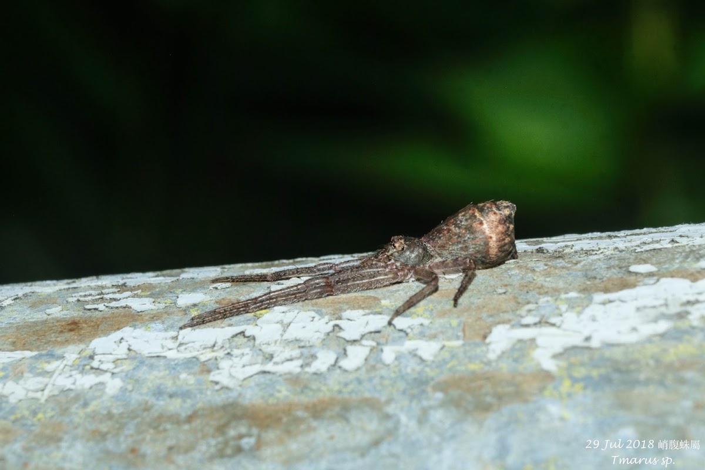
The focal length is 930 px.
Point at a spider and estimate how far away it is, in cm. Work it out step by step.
Location: (394, 262)
Endpoints: (183, 325), (512, 232)
Size in pixels = √((512 - 183)² + (325 - 232)²) = 342 px
Physical size ≈ 1.5 cm
Distance = focal length × physical size / size in pixels = 930 × 1.5 / 342 = 4.1 cm
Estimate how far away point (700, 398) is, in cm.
2.9
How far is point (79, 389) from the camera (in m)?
0.034
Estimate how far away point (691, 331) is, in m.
0.032
